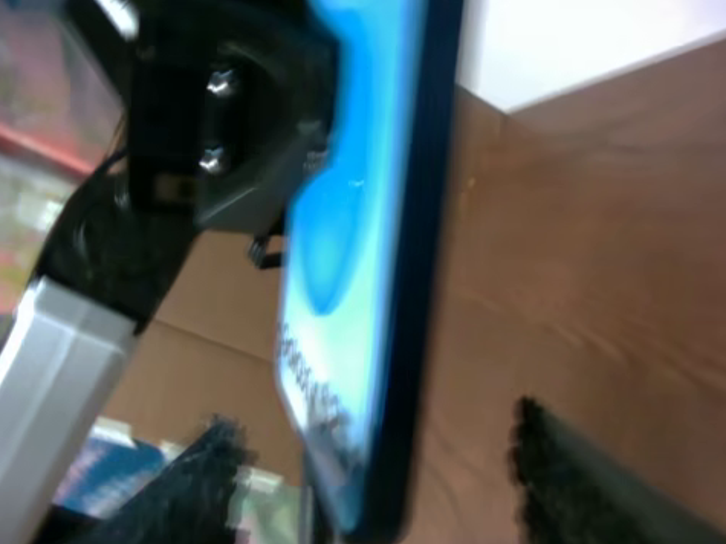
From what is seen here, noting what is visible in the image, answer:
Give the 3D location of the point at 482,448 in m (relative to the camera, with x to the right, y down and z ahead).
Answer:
(0.143, 0.212, 0.595)

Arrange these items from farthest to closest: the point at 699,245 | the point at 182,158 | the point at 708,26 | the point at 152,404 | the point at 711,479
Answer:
the point at 152,404 → the point at 708,26 → the point at 699,245 → the point at 711,479 → the point at 182,158

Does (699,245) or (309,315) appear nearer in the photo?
(309,315)

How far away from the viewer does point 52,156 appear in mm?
889

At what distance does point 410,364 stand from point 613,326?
48.3cm

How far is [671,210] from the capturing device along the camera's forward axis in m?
0.476

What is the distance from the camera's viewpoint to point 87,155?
902 millimetres

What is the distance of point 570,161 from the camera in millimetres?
667

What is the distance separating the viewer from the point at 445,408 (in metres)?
0.706

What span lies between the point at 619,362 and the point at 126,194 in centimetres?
44.9

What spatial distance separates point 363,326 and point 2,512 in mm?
279

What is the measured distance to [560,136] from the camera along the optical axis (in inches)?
28.27

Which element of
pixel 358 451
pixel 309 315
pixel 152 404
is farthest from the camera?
pixel 152 404

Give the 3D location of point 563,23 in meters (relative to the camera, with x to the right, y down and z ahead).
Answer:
(0.252, -0.312, 0.620)

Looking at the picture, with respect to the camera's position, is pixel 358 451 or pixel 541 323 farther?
pixel 541 323

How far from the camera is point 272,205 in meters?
0.128

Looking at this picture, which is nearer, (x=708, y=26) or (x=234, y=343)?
(x=708, y=26)

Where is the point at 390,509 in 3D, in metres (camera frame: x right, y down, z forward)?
(0.004, 0.032, 0.067)

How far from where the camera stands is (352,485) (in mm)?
70

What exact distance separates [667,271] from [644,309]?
0.040m

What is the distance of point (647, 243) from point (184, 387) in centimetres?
77.2

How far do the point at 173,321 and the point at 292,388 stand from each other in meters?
0.845

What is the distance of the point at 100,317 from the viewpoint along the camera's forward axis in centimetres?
22.8
